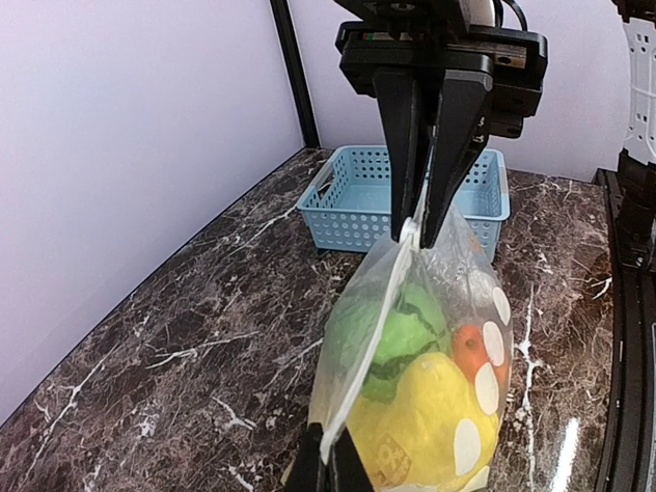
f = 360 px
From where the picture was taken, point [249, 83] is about 735 millimetres away.
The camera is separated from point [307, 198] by 529 millimetres.
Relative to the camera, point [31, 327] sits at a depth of 427 millimetres.
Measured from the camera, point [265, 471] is 298 millimetres away.
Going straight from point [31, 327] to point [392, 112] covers 611 millimetres.
